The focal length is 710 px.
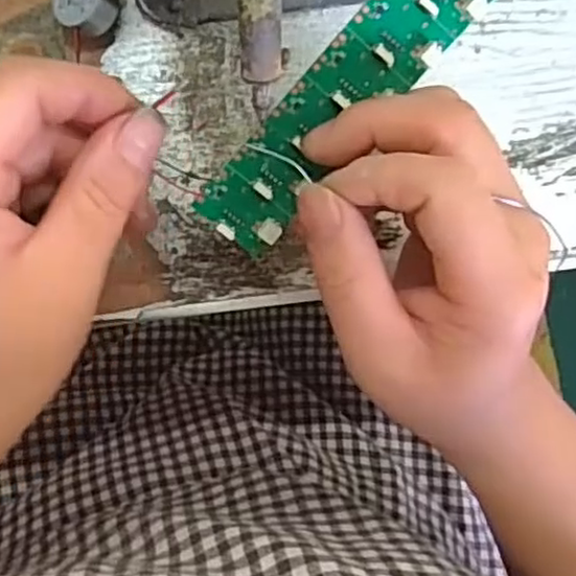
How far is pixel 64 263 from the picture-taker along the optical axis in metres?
0.190

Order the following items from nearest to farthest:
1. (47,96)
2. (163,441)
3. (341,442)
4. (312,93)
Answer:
(47,96), (312,93), (163,441), (341,442)

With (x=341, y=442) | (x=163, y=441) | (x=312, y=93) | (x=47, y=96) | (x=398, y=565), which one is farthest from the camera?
(x=341, y=442)

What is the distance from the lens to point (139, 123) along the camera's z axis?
0.200 metres

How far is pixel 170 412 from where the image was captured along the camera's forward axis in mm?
432

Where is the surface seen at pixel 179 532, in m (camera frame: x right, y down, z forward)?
(-0.044, 0.097, 0.293)

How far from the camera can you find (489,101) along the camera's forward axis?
0.301 metres

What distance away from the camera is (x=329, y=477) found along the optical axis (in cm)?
41.9

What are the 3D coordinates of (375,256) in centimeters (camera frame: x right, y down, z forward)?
(2.6, -1.0, 22.1)

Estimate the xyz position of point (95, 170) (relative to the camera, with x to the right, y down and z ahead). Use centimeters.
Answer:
(-5.4, -3.3, 19.4)

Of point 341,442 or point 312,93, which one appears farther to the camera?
point 341,442

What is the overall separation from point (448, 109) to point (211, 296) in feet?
0.388

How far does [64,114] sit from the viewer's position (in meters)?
0.185

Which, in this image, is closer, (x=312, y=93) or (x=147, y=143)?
(x=147, y=143)

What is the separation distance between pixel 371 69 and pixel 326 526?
0.188 metres

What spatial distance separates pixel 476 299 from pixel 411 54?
3.18 inches

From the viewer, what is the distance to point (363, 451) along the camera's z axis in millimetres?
458

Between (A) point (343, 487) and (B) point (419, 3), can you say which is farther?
(A) point (343, 487)

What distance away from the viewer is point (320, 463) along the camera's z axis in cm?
42.7

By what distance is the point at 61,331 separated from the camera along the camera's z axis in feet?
0.644

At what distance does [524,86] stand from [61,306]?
0.215m

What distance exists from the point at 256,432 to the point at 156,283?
161 millimetres

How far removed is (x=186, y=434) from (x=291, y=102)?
0.242m
